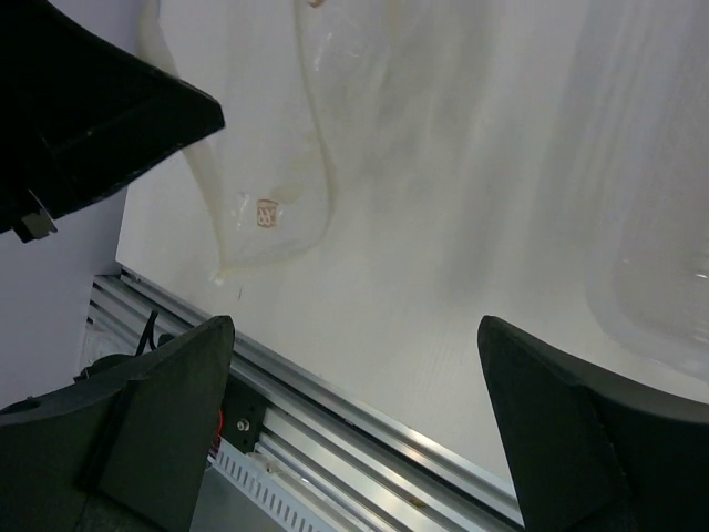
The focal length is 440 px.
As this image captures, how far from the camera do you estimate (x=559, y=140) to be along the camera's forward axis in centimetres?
31.0

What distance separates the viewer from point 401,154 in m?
0.38

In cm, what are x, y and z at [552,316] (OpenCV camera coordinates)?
(14.0, 3.3, 31.3)

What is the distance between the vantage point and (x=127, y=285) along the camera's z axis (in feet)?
2.15

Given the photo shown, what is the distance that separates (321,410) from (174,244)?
29.8 centimetres

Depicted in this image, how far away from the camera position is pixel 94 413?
0.07m

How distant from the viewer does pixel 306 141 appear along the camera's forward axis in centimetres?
44.1

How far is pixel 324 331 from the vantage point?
1.403 ft

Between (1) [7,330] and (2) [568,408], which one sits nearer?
(2) [568,408]

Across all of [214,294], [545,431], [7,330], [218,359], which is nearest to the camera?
[545,431]

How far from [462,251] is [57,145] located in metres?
0.28

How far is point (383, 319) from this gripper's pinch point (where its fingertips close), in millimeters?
244

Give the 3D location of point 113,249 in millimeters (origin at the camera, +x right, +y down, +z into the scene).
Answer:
(-399, -34, 700)

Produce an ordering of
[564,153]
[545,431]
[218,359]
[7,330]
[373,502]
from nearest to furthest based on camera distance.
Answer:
[545,431] → [218,359] → [564,153] → [373,502] → [7,330]

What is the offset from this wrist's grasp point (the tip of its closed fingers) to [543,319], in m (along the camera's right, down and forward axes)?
(0.137, 0.016, 0.167)

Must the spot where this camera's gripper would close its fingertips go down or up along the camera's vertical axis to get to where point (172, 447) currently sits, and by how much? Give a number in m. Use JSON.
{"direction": "down", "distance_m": 0.023}

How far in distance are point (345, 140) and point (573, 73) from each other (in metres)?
0.20

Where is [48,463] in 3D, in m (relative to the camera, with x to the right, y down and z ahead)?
(-0.045, 0.028, 0.062)

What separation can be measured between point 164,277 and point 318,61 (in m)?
0.34

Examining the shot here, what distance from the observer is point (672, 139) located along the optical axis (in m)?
0.27

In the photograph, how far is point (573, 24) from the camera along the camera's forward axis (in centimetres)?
30.6

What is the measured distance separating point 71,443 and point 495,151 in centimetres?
33.1

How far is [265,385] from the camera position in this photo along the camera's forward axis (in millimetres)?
471

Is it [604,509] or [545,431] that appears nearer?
[604,509]

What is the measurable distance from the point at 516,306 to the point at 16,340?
27.33 inches

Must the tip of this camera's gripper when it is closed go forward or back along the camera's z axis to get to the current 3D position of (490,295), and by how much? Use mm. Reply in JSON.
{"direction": "forward", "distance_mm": 188}
